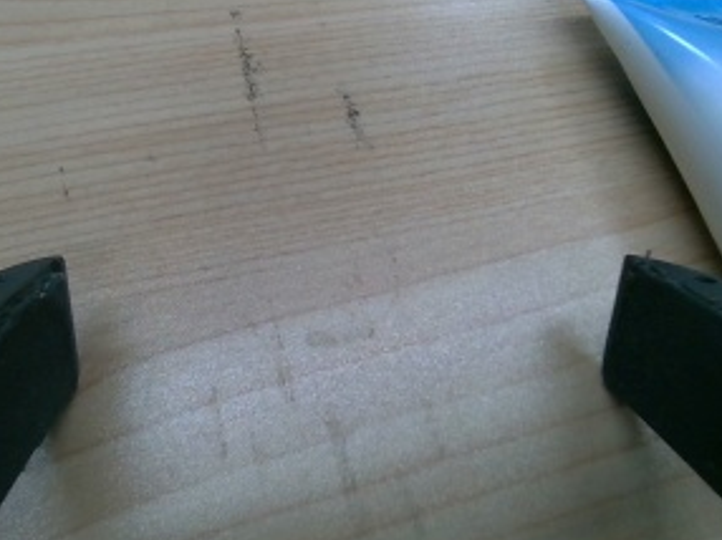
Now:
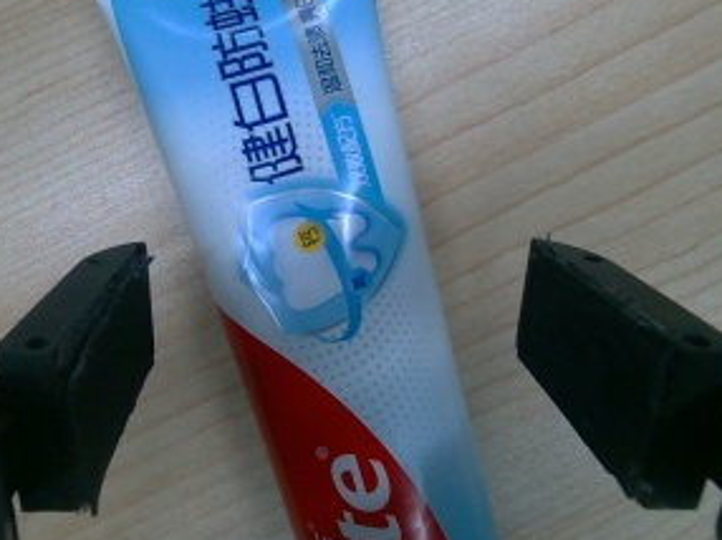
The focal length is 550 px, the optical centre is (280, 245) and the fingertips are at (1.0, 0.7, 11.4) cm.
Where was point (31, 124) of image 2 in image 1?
[468, 100]
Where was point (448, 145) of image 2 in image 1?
out of view
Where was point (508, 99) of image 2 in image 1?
out of view
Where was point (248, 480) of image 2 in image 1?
out of view
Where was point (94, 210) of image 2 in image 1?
[536, 183]
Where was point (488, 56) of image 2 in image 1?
out of view
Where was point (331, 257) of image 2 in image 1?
out of view
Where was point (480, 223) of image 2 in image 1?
out of view
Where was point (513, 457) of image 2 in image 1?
out of view
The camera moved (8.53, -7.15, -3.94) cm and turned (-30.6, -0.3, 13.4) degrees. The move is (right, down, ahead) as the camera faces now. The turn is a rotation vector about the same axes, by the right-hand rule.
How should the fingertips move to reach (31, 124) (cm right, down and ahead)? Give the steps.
Match in image 1: (468, 100)
Lens distortion: small
Corrected for the turn = (468, 100) rotated by (30.6, 0.3, -13.4) degrees = (450, -378)
Parallax in y = -378 − 124 = -502 px
Pixels from centre = -378 − 245 = -623 px
Depth = (focal length × move down − pixels from centre × move ahead) / parallax = (550 × (-7.15) − (-623) × (-3.94)) / (-502) = (-3932.5 − 2454.62) / (-502) = -6387.12 / (-502) = 12.7 cm
Right of the camera = (x − centre x) × depth / focal length = (31 − 280) × 12.7 / 550 = -5.7 cm
Down from the camera = (y − centre y) × depth / focal length = (124 − 245) × 12.7 / 550 = -2.8 cm
Offset = (right, down, depth) − fingertips = (-5.7, -2.8, 12.7) − (1.0, 0.7, 11.4) = (-6.7, -3.5, 1.3) cm
Between the fingers? no
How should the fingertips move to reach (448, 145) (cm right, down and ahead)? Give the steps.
Match in image 1: out of view, so can't triangulate
Estimated depth ≈ 12.1 cm
Right of the camera = (x − centre x) × depth / focal length = (448 − 280) × 12.1 / 550 = 3.7 cm
Down from the camera = (y − centre y) × depth / focal length = (145 − 245) × 12.1 / 550 = -2.2 cm
Offset = (right, down, depth) − fingertips = (3.7, -2.2, 12.1) − (1.0, 0.7, 11.4) = (2.7, -2.9, 0.7) cm
Between the fingers? no
